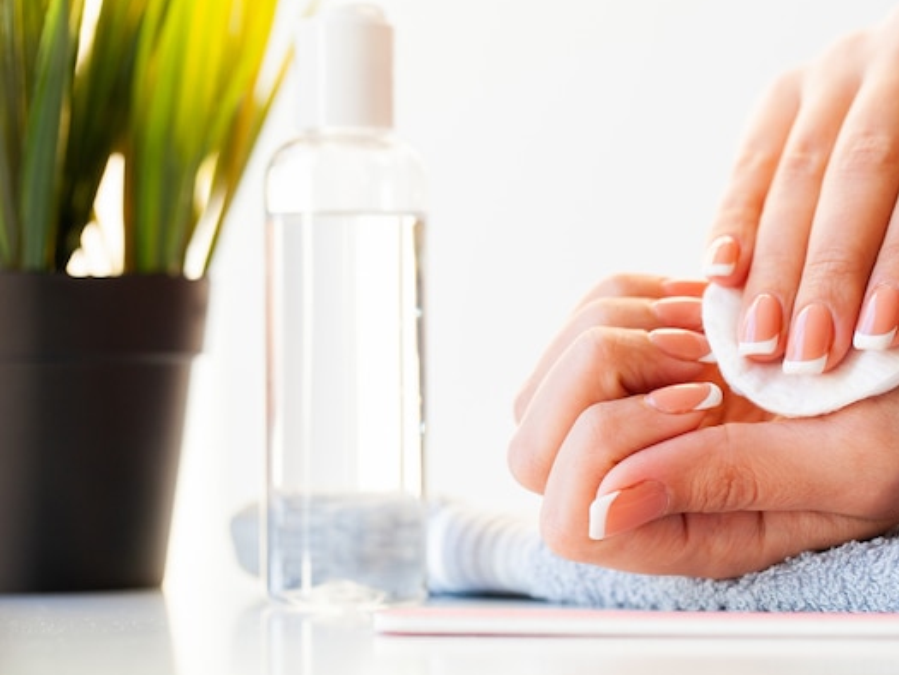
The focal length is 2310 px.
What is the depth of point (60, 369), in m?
0.644
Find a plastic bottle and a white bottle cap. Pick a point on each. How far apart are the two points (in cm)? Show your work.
Plastic bottle: pixel (345, 329), depth ≈ 60.7 cm
White bottle cap: pixel (345, 69), depth ≈ 59.8 cm
Gap across the image ≈ 6.7 cm
Depth gap = 60.7 - 59.8 = 0.9 cm
Total distance = sqrt(gap across the image^2 + depth gap^2) = sqrt(6.7^2 + 0.9^2) = 6.8 cm
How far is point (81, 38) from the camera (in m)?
0.673
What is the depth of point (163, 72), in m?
0.668
